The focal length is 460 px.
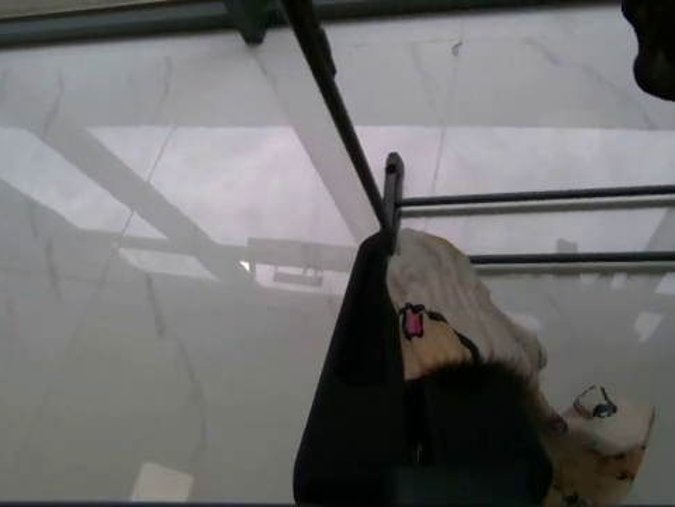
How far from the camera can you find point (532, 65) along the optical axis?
109.9cm

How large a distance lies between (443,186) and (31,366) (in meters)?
1.036

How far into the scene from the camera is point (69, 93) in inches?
60.83

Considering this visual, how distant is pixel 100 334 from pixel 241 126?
0.639 meters

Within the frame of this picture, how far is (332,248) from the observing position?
3.353 feet

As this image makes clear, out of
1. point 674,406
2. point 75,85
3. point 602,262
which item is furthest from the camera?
point 75,85

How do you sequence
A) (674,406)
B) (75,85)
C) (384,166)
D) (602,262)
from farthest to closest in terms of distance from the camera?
(75,85)
(384,166)
(602,262)
(674,406)

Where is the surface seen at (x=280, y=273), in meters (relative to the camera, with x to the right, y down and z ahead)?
(-0.128, 0.045, 1.025)

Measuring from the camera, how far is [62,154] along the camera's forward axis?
1409 mm

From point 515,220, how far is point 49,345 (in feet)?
3.594

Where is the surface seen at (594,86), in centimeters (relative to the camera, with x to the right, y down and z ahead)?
(58.8, -38.3, 102.6)

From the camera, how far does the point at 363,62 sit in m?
1.256

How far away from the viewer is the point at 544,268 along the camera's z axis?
0.879 metres

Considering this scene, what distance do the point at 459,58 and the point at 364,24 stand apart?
0.319 metres

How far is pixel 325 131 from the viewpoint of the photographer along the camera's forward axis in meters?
1.181

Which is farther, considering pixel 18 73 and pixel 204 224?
pixel 18 73

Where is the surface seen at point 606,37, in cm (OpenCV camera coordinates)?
(64.8, -52.1, 107.5)

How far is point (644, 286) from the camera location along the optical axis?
81.6 cm

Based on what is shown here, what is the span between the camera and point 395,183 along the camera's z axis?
3.336ft

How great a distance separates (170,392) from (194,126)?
74.6cm

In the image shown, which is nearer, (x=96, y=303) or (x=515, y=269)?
(x=515, y=269)

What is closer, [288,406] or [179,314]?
[288,406]

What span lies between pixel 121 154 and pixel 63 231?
270mm
